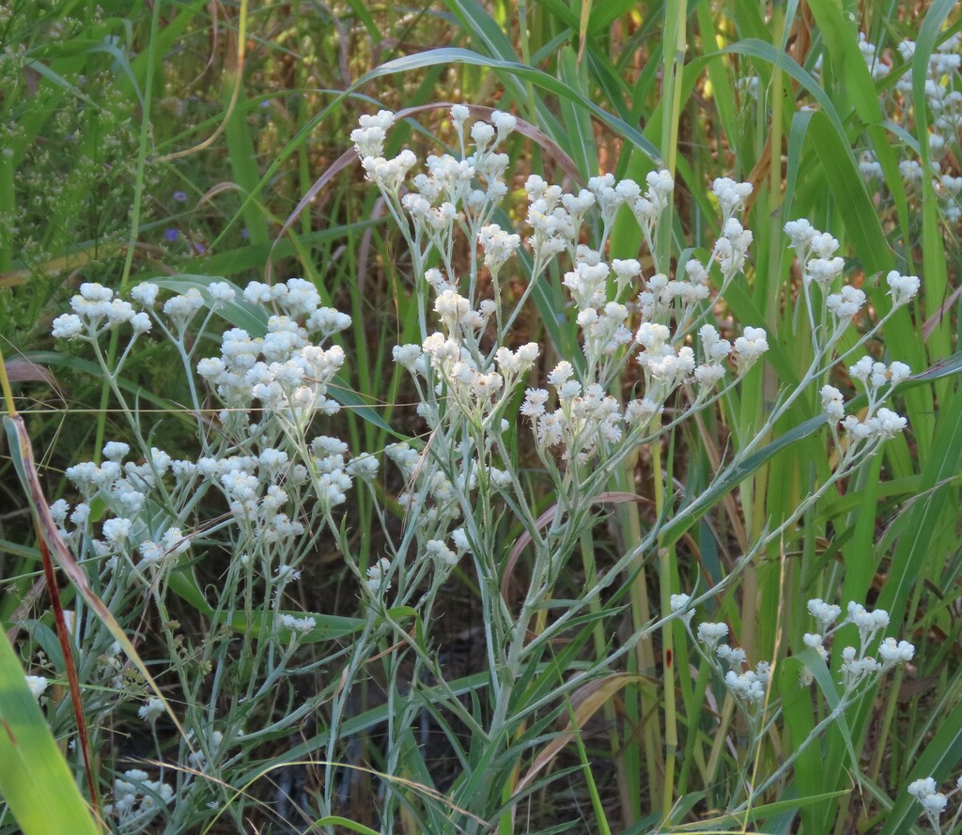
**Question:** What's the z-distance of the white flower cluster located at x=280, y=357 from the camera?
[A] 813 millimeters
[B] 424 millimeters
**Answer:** A

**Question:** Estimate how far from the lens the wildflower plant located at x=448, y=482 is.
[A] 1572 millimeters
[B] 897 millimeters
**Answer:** B

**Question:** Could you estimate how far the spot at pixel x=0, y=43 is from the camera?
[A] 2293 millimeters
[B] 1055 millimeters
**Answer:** B

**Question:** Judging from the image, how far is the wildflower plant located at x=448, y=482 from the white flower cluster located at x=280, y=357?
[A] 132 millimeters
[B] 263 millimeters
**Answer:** A

